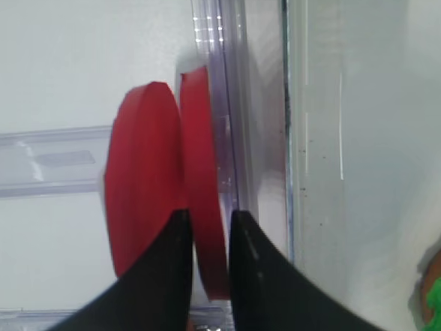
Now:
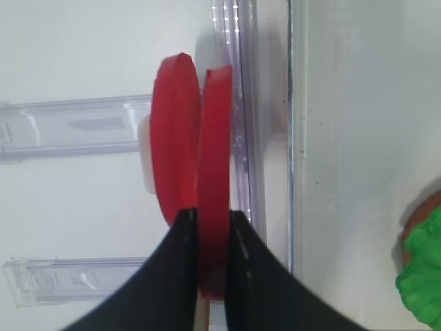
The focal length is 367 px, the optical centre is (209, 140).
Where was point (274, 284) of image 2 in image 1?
on the gripper
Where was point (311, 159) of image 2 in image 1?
[313, 197]
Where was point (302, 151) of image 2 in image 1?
[303, 189]
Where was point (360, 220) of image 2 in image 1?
[371, 266]
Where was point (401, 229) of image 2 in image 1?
[419, 276]
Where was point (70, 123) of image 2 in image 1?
[32, 158]
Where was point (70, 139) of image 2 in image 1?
[33, 177]
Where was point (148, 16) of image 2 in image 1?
[119, 35]
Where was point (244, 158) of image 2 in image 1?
[234, 198]
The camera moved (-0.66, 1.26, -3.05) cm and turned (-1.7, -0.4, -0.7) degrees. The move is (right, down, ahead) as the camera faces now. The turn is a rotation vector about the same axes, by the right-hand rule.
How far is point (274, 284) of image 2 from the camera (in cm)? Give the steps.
Same point in image 1: it moves with the camera, so can't triangulate
Estimated depth: about 7.5 cm
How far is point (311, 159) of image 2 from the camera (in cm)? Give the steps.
Same point in image 1: (313, 197)
Lens distortion: small
With the camera's turn undone = (313, 197) rotated by (1.7, 0.4, 0.7) degrees = (315, 187)
Shift in y = 187 - 159 = 28 px
Pixels from centre = 187 - 140 = 47 px
Depth = (focal length * move down - pixels from centre * move ahead) / shift = (367 * 1.26 - 47 * (-3.05)) / 28 = (462.42 - (-143.35)) / 28 = 605.77 / 28 = 21.6 cm
